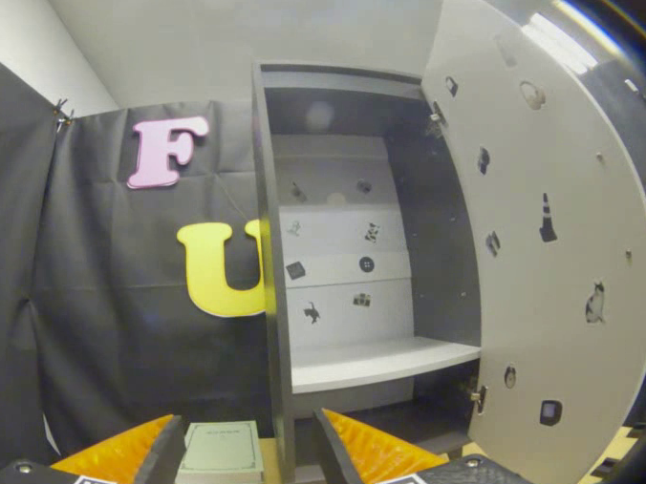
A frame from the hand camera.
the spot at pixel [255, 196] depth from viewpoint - 100.6 cm.
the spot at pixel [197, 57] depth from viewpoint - 187.2 cm.
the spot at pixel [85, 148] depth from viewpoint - 85.7 cm.
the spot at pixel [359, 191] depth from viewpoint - 85.1 cm.
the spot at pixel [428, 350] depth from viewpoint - 57.4 cm.
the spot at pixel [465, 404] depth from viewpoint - 49.8 cm.
